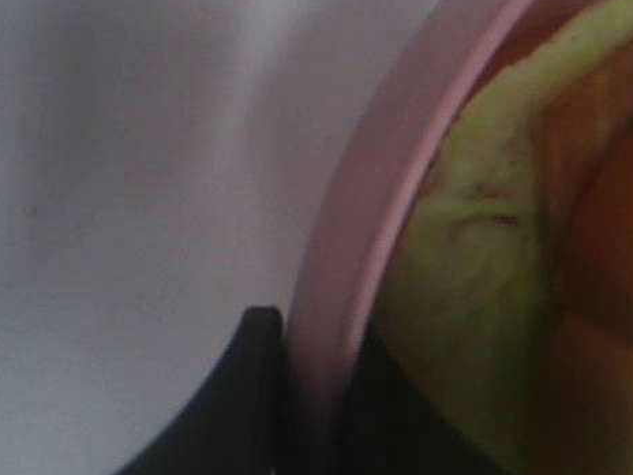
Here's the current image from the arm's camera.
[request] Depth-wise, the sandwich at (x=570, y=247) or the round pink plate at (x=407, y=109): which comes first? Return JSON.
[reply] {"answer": "round pink plate"}
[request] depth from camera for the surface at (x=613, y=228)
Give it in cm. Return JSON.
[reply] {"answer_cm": 11.8}
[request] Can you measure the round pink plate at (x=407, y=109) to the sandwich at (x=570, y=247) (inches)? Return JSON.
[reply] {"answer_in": 1.9}
